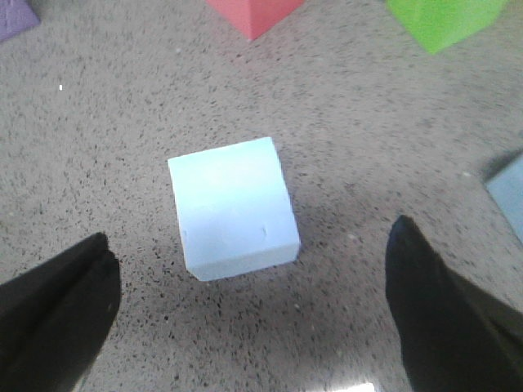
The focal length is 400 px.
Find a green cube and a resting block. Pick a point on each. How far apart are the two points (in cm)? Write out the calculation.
Green cube: at (438, 24), depth ≈ 29.3 cm
Resting block: at (237, 222), depth ≈ 20.6 cm
Gap in the image plane ≈ 19.4 cm
Depth gap = 29.3 − 20.6 = 8.7 cm
Total distance = √(gap in the image plane² + depth gap²) = √(19.4² + 8.7²) = 21.3 cm
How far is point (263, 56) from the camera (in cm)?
31.8
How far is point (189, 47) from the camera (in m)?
0.32
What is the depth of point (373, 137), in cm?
28.9
